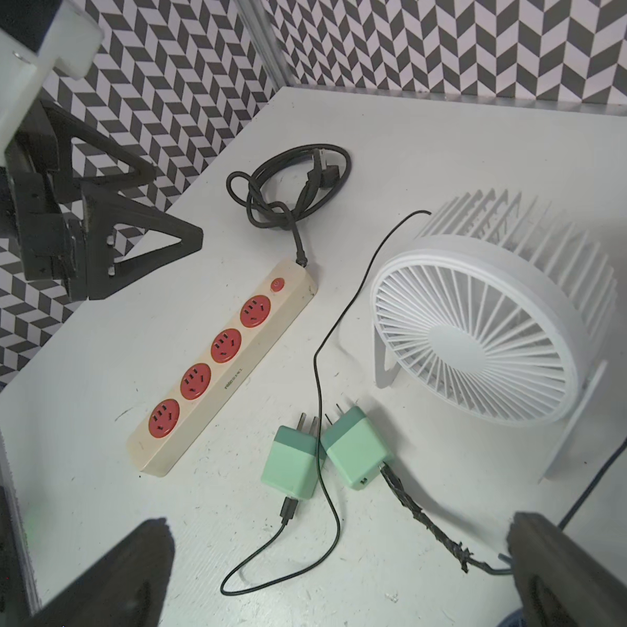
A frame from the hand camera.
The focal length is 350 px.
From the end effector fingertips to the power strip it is 27.8 cm.
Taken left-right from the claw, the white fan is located 8.3 cm right.
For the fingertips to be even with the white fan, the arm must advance 10.2 cm.
